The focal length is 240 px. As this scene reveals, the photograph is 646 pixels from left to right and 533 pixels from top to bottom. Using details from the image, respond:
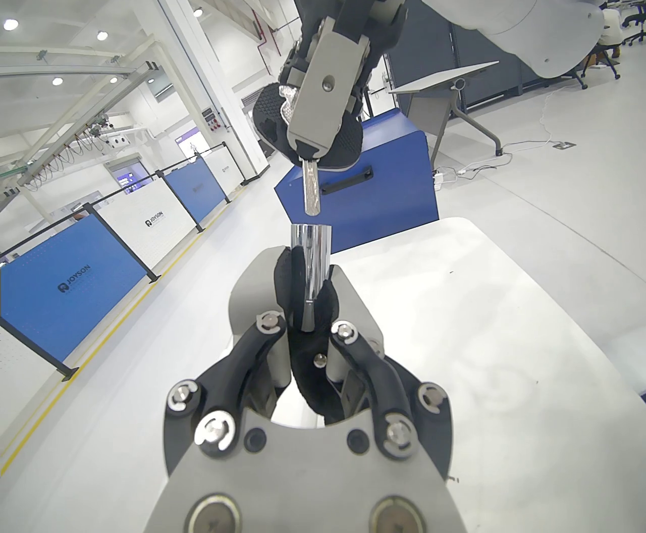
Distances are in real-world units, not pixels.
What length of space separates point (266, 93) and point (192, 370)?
1.708 meters

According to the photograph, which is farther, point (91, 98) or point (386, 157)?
point (91, 98)

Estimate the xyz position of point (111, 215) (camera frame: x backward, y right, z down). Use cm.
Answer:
(-303.1, -257.5, -72.6)

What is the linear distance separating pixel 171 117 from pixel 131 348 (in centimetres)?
564.9

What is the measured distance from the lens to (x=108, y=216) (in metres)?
2.996

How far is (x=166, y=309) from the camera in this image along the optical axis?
2.399 metres

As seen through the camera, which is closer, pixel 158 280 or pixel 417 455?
pixel 417 455

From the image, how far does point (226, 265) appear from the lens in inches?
103.59

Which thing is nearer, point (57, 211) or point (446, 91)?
point (446, 91)

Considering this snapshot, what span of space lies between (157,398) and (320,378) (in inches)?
69.25

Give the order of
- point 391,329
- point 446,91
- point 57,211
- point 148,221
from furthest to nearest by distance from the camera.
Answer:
point 57,211 → point 148,221 → point 446,91 → point 391,329

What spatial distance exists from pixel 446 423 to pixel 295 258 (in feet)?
0.281

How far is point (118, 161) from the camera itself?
5.017 meters

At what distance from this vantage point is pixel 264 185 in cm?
522.2

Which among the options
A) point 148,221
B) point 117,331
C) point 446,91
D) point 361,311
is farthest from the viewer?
point 148,221

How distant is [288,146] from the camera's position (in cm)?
12.1

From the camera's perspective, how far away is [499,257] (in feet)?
1.417

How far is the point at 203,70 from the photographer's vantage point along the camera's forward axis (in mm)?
4391

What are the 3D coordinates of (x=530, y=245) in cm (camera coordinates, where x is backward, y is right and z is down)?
(-119.8, 114.8, -13.3)

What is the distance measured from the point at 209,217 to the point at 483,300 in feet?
17.737

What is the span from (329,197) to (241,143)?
592.1 centimetres

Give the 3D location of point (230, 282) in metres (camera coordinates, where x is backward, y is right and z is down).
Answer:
(-2.248, -0.733, 0.106)

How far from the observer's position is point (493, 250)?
452mm
